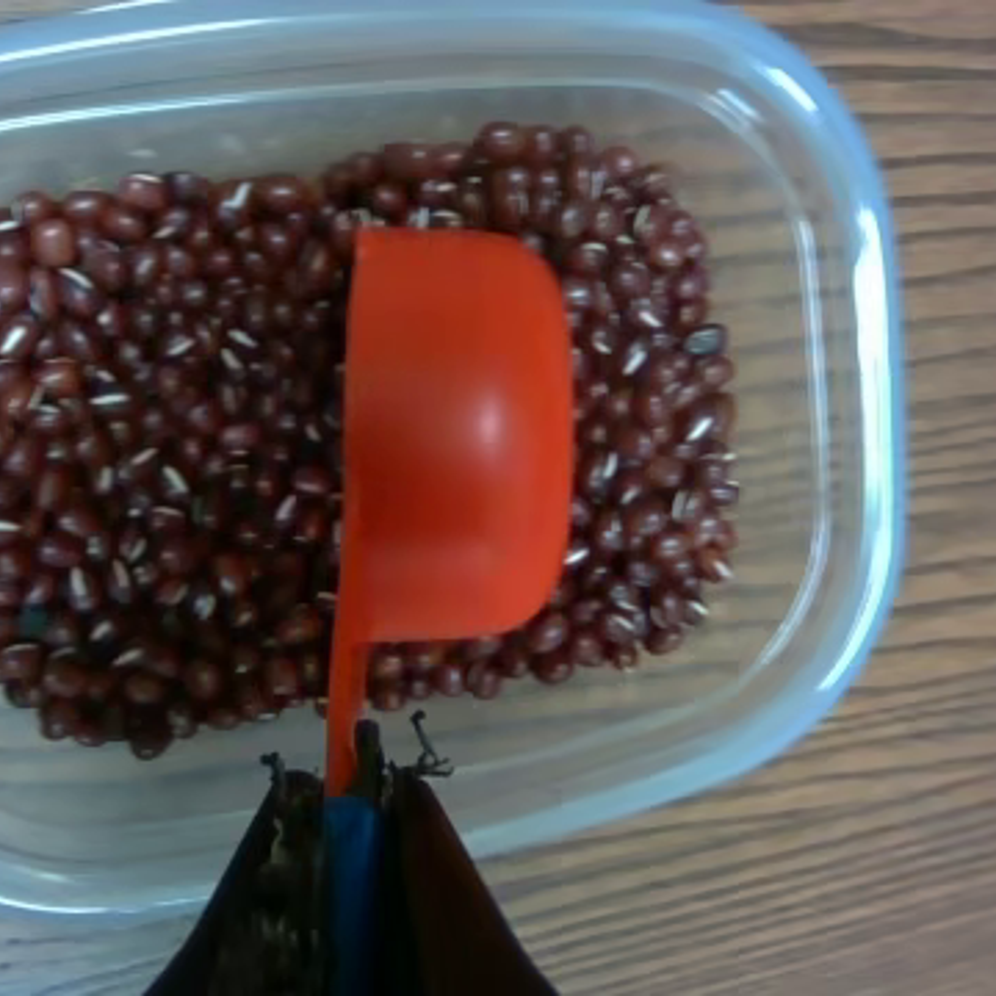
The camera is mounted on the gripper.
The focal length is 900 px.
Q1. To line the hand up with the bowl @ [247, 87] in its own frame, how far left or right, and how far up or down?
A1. 27 mm left and 71 mm up

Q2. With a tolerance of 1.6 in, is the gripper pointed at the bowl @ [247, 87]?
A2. No

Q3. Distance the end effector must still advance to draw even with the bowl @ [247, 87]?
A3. 123 mm

